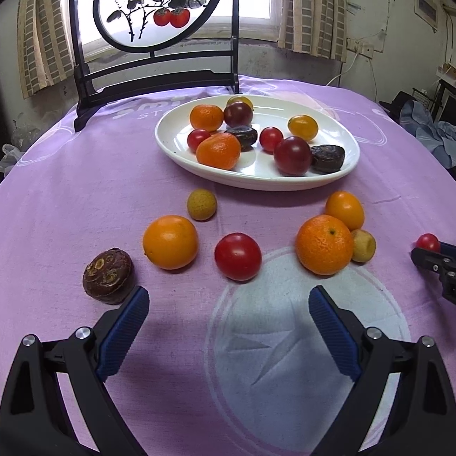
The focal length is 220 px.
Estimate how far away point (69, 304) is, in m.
0.13
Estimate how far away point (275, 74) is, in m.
0.86
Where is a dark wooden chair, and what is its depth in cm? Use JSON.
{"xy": [158, 81], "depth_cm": 36.4}
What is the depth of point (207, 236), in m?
0.17
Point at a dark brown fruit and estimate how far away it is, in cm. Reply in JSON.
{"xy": [108, 275], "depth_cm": 12.4}
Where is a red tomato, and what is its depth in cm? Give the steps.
Location: (237, 256)
Edge pixels: (227, 234), (249, 280)
Size in the image = √((249 − 227)² + (280 − 234)²) = 51 px
Real size ≈ 3.3 cm
Distance = focal length × real size ÷ size in the image = 220 × 3.3 ÷ 51 = 14.2 cm
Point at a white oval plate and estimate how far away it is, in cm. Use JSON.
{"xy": [347, 140], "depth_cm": 23.6}
